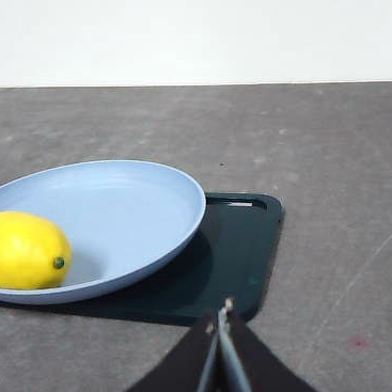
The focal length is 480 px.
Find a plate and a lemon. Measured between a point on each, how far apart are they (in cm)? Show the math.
Plate: at (136, 203), depth: about 42.3 cm
Lemon: at (16, 251), depth: about 30.1 cm
Difference in the image plane: about 6.5 cm
Depth difference = 42.3 - 30.1 = 12.2 cm
Straight-line distance = sqrt(difference in the image plane^2 + depth difference^2) = sqrt(6.5^2 + 12.2^2) = 13.8 cm
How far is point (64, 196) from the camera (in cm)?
44.0
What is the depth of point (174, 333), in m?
0.300
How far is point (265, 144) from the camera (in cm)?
54.5
